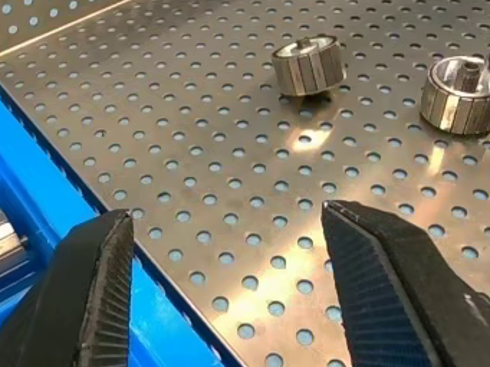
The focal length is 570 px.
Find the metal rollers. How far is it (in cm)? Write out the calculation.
Pixel: (306, 65)
Edge pixels: (276, 74), (341, 60)
Span in pixels = √((341 − 276)² + (74 − 60)²) = 66 px
Actual span ≈ 3.5 cm
Depth = focal length × actual span ÷ span in pixels = 570 × 3.5 ÷ 66 = 30.2 cm
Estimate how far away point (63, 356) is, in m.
0.066
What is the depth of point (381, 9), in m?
0.389
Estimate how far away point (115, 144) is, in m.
0.317
